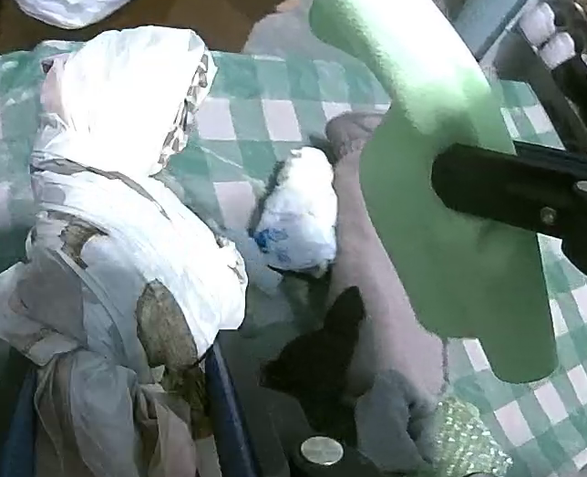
Query: Where along the depth axis is the point at (144, 181), counting from the camera? Reply in plain English.
Result: Estimated at 116 millimetres.
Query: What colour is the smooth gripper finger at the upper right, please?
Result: The gripper finger is light green.
Query: Work out how far the point at pixel (127, 243) is from the camera's viewpoint. Reply in plain English.
Result: 104 millimetres, roughly.
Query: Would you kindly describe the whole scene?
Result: Several soft and crumpled items, including white plastic, a long pinkish-grey piece of fabric and some dark objects, lie on a checked cloth. Part of a robot or hand-held gripper reaches in from the right.
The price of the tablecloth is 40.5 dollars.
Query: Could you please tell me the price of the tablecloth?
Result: The tablecloth's price is 40.5 dollars.
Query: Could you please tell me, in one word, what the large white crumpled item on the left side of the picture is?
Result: Bag
